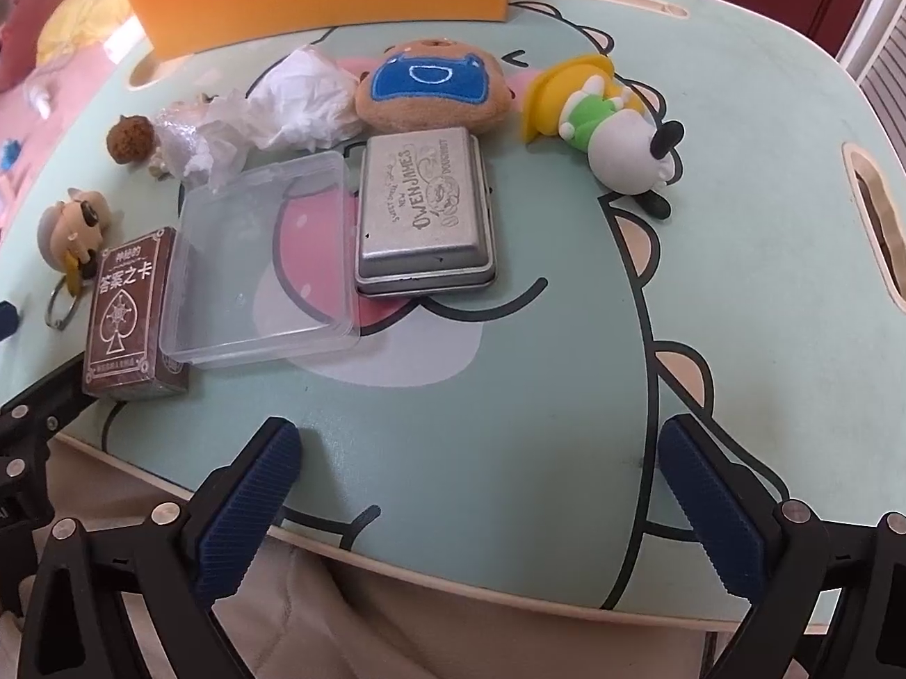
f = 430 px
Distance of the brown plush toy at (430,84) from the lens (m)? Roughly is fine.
0.13 m
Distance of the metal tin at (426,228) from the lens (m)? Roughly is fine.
0.11 m
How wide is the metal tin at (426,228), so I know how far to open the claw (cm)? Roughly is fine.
4 cm
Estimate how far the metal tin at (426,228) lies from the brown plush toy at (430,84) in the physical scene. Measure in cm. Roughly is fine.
5 cm
